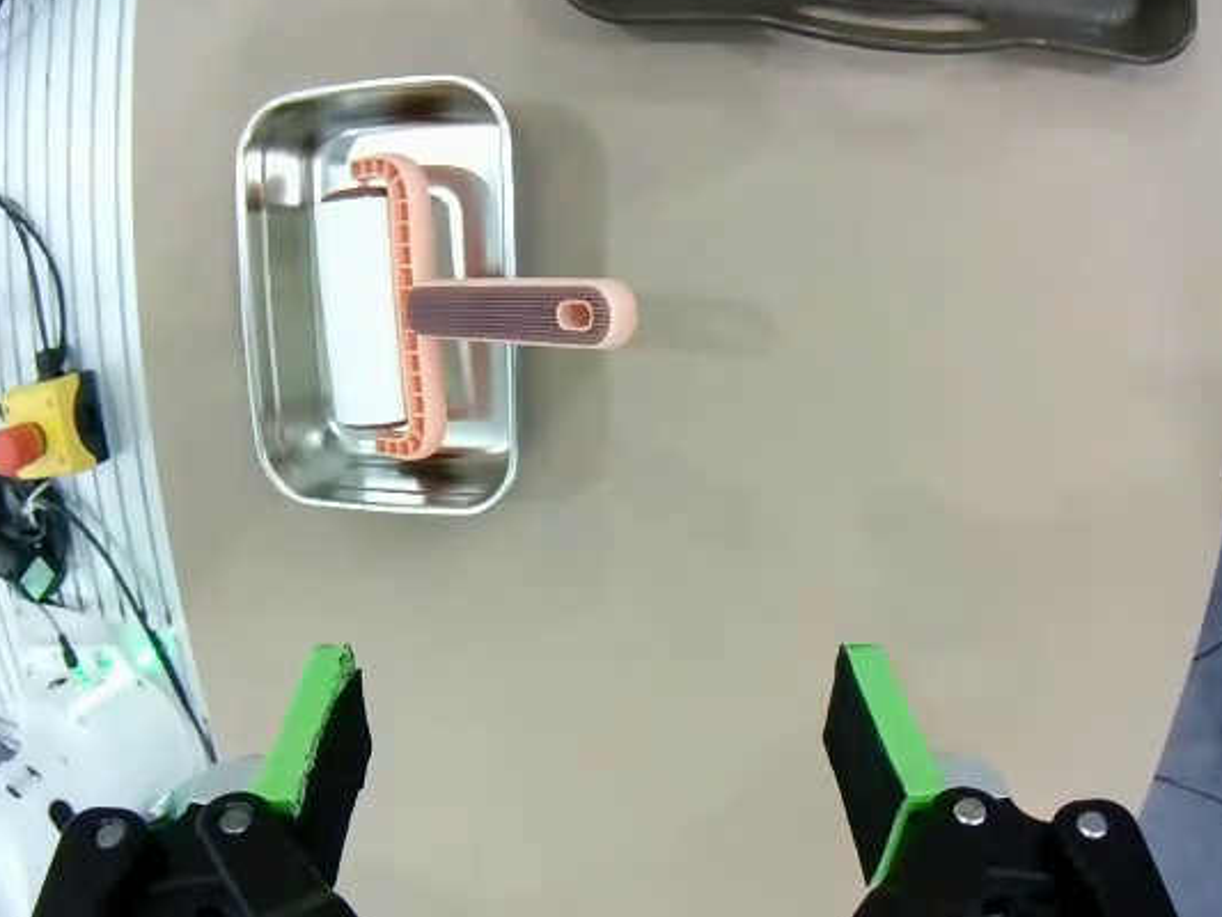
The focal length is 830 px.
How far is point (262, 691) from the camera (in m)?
0.473
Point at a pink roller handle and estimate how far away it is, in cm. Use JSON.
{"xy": [505, 312], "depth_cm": 30.0}
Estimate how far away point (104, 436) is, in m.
0.610
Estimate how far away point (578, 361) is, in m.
0.385
